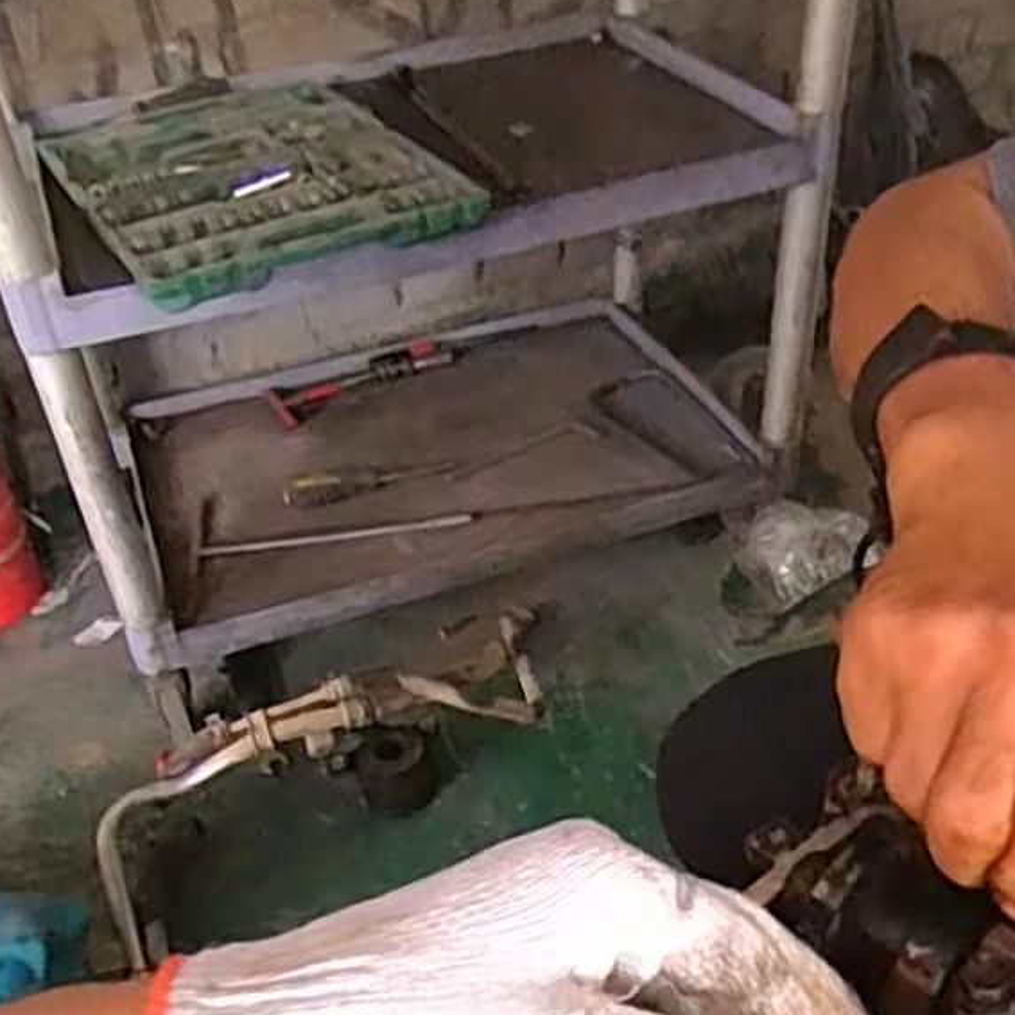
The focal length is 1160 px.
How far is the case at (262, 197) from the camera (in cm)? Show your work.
Opposite edges: (38, 144), (489, 212)
Real size ≈ 37.2 cm
Size in the image = √((489 − 38)² + (212 − 144)²) = 456 px
Distance = focal length × real size / size in the image = 1160 × 37.2 / 456 = 94.6 cm
